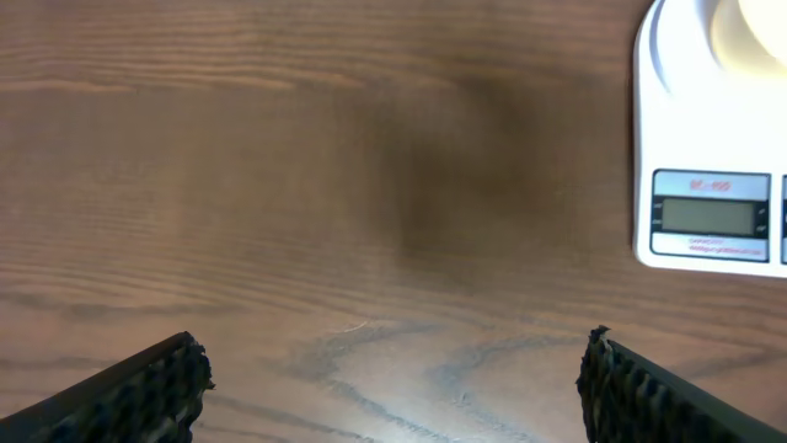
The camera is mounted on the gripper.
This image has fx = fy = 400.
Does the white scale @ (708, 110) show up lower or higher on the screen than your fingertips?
The white scale @ (708, 110) is higher in the frame.
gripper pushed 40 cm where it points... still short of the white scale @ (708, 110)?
Nope
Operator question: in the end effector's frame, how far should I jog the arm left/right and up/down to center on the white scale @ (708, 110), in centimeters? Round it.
It's 19 cm right and 3 cm up.
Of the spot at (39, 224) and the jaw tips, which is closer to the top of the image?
The spot at (39, 224) is closer to the top edge than the jaw tips.
